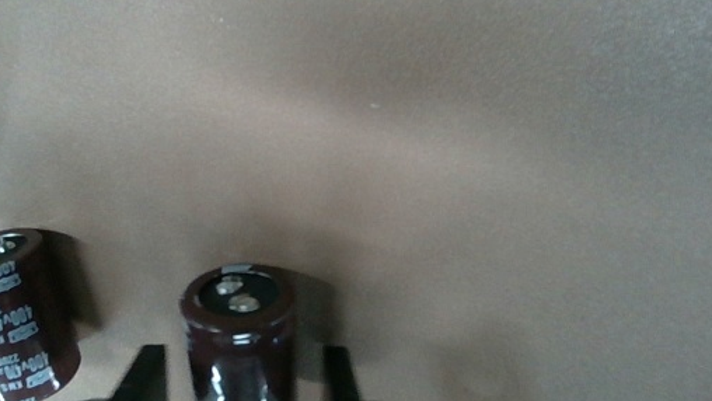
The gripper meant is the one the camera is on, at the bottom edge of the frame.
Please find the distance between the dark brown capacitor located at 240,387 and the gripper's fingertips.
About 3.5 cm
